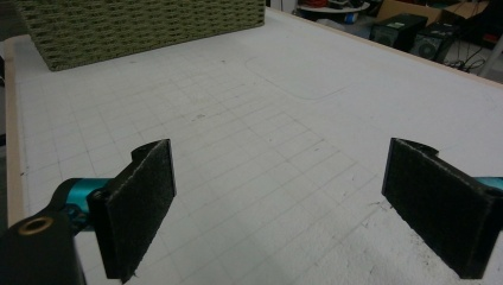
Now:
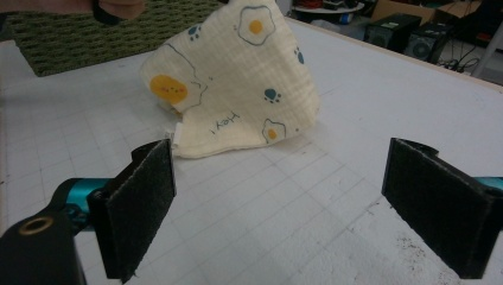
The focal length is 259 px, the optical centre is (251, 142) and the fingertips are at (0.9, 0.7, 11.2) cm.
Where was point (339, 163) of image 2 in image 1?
[352, 160]
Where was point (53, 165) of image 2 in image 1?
[71, 158]
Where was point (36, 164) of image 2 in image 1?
[54, 156]
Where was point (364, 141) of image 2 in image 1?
[376, 139]
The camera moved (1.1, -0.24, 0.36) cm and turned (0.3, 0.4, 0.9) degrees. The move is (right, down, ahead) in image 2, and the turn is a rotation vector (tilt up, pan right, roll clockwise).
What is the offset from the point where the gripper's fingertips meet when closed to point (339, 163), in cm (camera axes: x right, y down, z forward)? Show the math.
Match in image 1: (352, 160)
Lens distortion: small
Corrected for the turn = (352, 160) rotated by (-0.3, -0.4, -0.9) degrees = (350, 160)
Disparity in x = 350 - 339 = 11 px
Pixels from centre = 350 - 251 = 99 px
Depth = (focal length * move right - pixels from centre * move ahead) / disparity = (259 * 1.1 - 99 * 0.36) / 11 = (284.9 - 35.64) / 11 = 249.26 / 11 = 22.7 cm
Right of the camera = (x - centre x) * depth / focal length = (339 - 251) * 22.7 / 259 = 7.7 cm
Down from the camera = (y - centre y) * depth / focal length = (163 - 142) * 22.7 / 259 = 1.8 cm
From the fingertips = (right, down, depth) - fingertips = (7.7, 1.8, 22.7) - (0.9, 0.7, 11.2) = (6.8, 1.1, 11.5) cm
Is that point where the fingertips would close? no
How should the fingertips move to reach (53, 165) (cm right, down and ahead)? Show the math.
Match in image 1: (71, 158)
Lens distortion: small
Corrected for the turn = (71, 158) rotated by (-0.3, -0.4, -0.9) degrees = (69, 162)
Disparity in x = 69 - 53 = 16 px
Pixels from centre = 69 - 251 = -182 px
Depth = (focal length * move right - pixels from centre * move ahead) / disparity = (259 * 1.1 - (-182) * 0.36) / 16 = (284.9 - (-65.52)) / 16 = 350.42 / 16 = 21.9 cm
Right of the camera ~ -16.9 cm
Down from the camera ~ 2.0 cm
From the fingertips = (right, down, depth) - fingertips = (-16.9, 2.0, 21.9) - (0.9, 0.7, 11.2) = (-17.8, 1.3, 10.7) cm
Is that point where the fingertips would close? no
